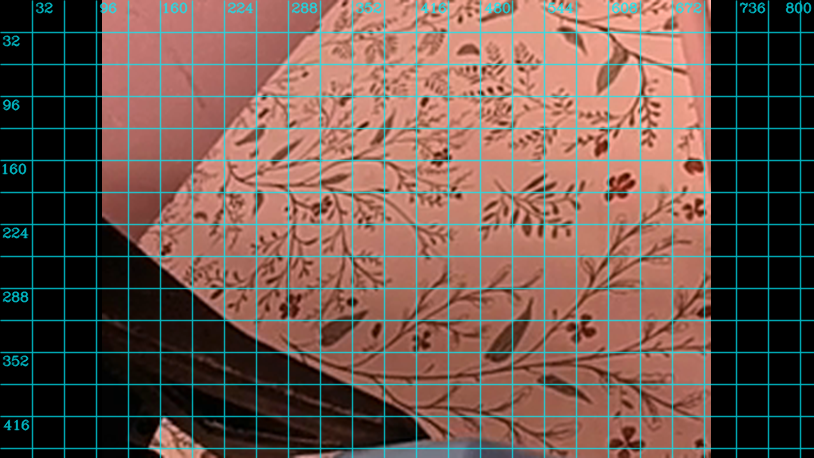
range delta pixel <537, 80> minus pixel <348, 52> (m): -0.161
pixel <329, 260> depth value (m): 0.478
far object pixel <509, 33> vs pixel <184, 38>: pixel <184, 38>
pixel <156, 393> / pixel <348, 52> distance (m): 0.509
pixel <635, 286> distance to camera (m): 0.341
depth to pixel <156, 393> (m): 0.151
